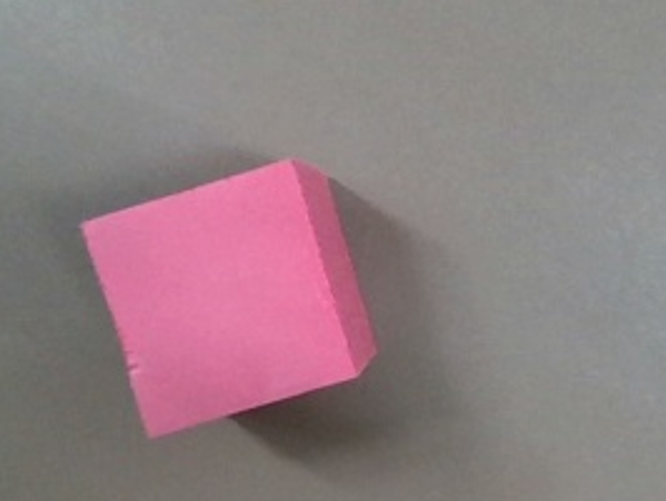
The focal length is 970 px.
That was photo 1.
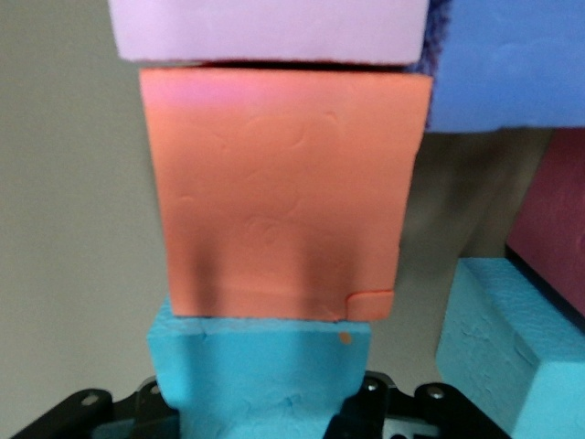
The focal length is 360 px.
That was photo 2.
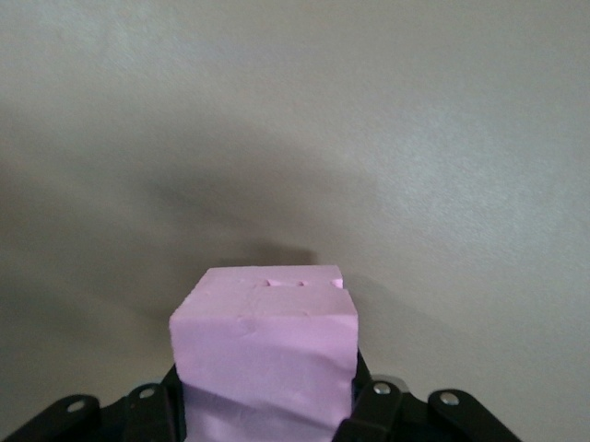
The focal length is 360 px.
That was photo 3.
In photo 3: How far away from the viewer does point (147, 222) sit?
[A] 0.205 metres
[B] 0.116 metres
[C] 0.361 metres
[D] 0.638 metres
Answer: A
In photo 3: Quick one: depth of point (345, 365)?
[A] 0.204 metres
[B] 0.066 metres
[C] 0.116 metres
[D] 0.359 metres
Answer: C
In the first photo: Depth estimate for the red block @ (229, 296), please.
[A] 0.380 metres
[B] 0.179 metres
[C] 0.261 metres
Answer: C
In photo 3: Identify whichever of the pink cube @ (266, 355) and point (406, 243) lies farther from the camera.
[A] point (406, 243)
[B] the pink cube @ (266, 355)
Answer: A
